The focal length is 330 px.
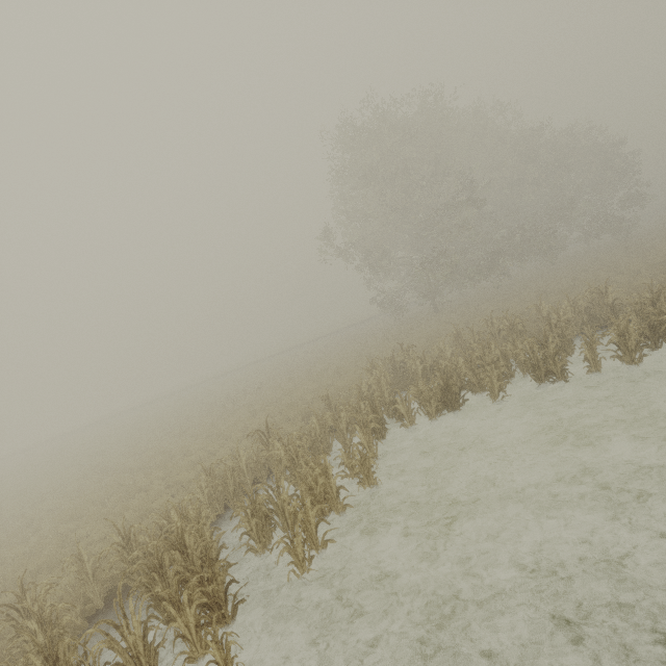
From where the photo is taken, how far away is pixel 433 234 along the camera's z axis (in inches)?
1014

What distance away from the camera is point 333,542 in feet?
22.7

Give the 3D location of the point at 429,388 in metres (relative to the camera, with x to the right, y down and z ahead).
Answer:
(3.21, 1.86, 11.11)

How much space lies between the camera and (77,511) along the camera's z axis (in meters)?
13.1

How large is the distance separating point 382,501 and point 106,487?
14.1 meters

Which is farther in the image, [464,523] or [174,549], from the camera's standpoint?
[464,523]

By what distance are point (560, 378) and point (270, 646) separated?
33.2ft

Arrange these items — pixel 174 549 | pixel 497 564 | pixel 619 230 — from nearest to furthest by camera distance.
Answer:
pixel 497 564 → pixel 174 549 → pixel 619 230

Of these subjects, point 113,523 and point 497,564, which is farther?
point 113,523

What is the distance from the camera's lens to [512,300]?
78.0 ft

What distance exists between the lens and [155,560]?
21.4 feet

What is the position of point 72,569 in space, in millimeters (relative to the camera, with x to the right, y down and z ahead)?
(-5685, 5163, 7262)

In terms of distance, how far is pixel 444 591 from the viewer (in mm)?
5723

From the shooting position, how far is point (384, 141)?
23.4 meters

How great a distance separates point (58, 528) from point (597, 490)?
17.3 metres

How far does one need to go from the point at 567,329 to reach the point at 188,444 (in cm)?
1714

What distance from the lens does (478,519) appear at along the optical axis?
697 cm

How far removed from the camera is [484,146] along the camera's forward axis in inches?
1148

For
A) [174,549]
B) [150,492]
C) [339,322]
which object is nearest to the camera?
[174,549]

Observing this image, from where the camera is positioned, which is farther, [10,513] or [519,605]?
[10,513]

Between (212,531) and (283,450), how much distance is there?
2.55m
